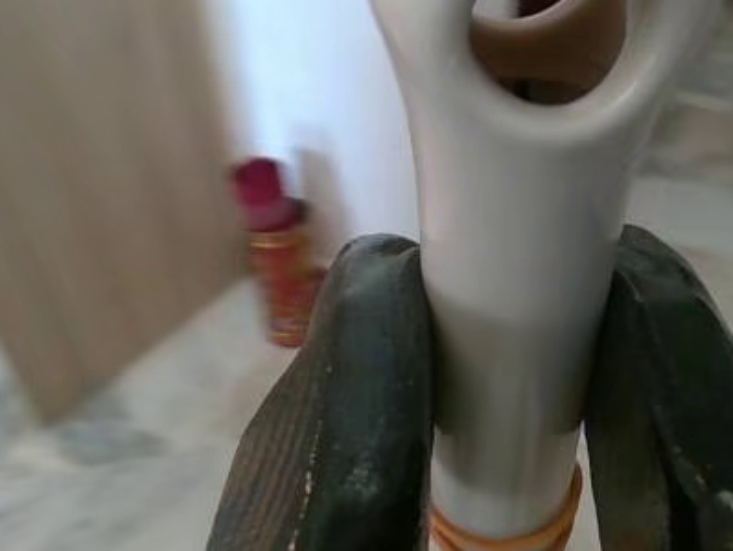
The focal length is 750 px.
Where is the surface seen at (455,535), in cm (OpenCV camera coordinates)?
(1.2, 3.4, 10.1)

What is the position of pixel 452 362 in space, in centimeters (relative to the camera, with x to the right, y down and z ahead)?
(0.9, 0.9, 8.2)

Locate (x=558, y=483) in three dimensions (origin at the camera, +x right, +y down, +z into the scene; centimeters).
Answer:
(2.6, 2.8, 10.0)

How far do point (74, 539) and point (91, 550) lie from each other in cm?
3.0

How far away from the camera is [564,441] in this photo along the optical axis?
93mm

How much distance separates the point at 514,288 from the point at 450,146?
0.016m

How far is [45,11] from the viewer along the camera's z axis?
95.3 cm

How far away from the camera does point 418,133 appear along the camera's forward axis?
70 mm

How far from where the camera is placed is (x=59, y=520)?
1026 millimetres

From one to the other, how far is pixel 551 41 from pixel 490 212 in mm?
16

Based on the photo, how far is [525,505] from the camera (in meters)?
0.099

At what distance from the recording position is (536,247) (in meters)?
0.069

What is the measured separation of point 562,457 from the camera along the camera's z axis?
0.096 meters

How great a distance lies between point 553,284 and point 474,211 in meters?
0.011

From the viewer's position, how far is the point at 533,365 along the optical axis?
0.080m

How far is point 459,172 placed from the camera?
2.68 inches
